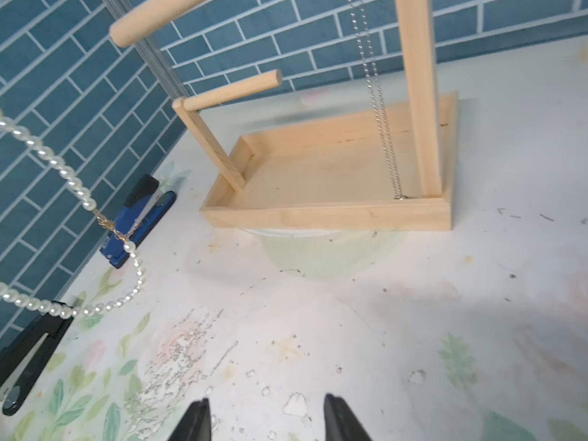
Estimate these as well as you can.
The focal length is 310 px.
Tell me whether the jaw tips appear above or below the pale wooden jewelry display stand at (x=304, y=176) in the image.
Below.
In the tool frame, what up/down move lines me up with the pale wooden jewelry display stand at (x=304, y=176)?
Down by 1.4 inches.
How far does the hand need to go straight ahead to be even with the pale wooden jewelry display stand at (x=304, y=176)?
14.1 inches.
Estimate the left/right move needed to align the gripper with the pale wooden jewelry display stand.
Right by 2.4 inches.
